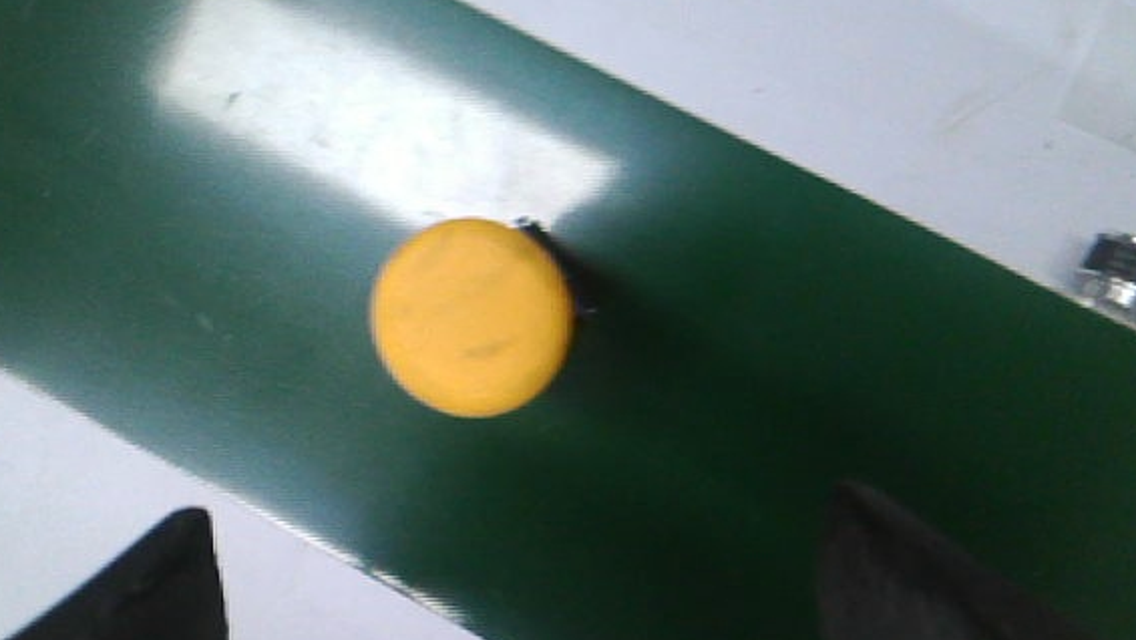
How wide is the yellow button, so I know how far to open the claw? ~3.2 cm
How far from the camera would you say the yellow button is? ~15.0 cm
